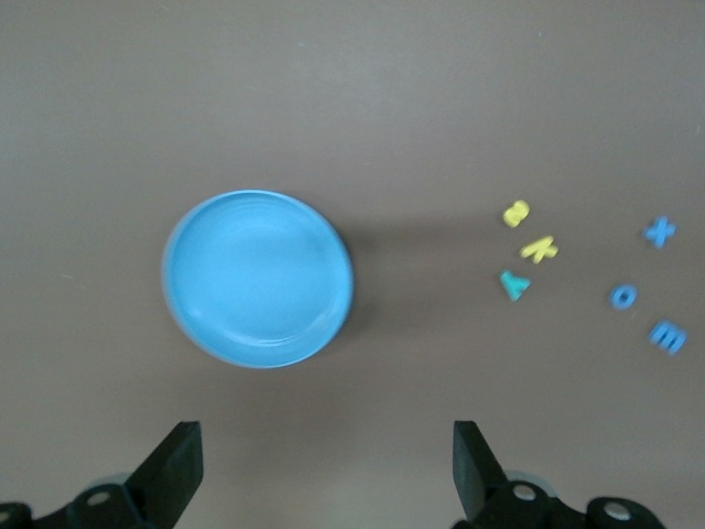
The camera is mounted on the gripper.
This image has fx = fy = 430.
(1) Estimate the sideways and vertical offset of the blue plate located at [259, 277] from the gripper's line of sight. I need it in centimetres. Roughly is fine.
Solution: Roughly 10 centimetres to the left and 3 centimetres up.
(2) How much more must the gripper move forward for its fingers to be level with the blue plate located at [259, 277], in centimetres? Roughly is fine.
Solution: 31 centimetres.
